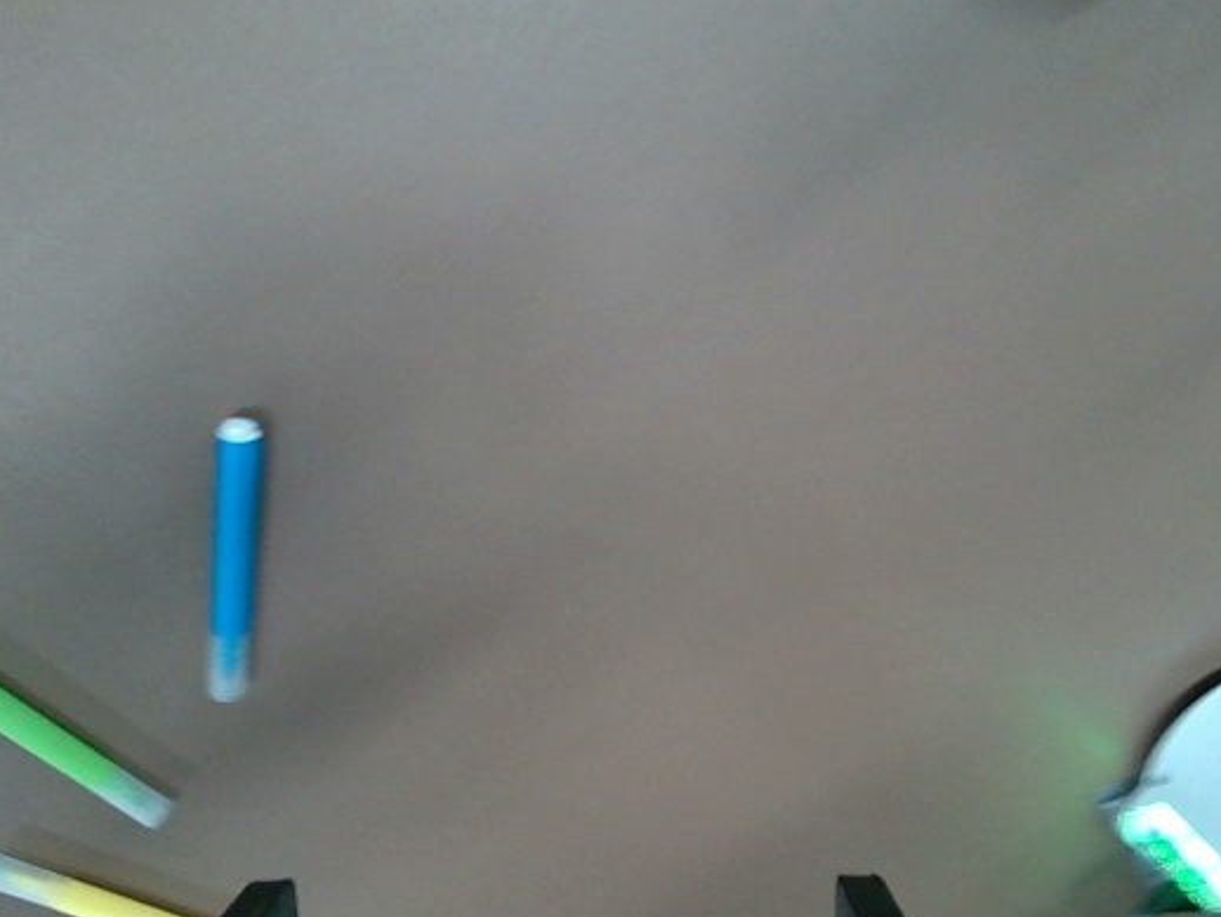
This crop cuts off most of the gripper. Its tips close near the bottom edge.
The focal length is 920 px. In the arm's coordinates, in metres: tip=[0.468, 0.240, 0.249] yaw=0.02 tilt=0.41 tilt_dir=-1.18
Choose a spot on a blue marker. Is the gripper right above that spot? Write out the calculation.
Blue marker: at (236, 439)
Going straight down, the gripper lands at: (498, 416)
Gap right in the picture: about -0.103 m
Gap up in the picture: about 0.004 m
Picture right, in the arm's axes = (cos(yaw), sin(yaw)) = (cos(0.02), sin(0.02)) = (1.000, 0.020)
Picture up, in the arm's axes = (-sin(yaw), cos(yaw)) = (-0.020, 1.000)
Move = gap right * picture right + gap up * picture up = -0.103 * (1.000, 0.020) + 0.004 * (-0.020, 1.000) = (-0.103, 0.002) m
New position = tip + move = (0.468, 0.240) + (-0.103, 0.002) = (0.365, 0.242) m
Length of the move = sqrt((-0.103)^2 + 0.002^2) = 0.103 m
Lined up (within 0.02 m)? 0.103 >= 0.02, so no
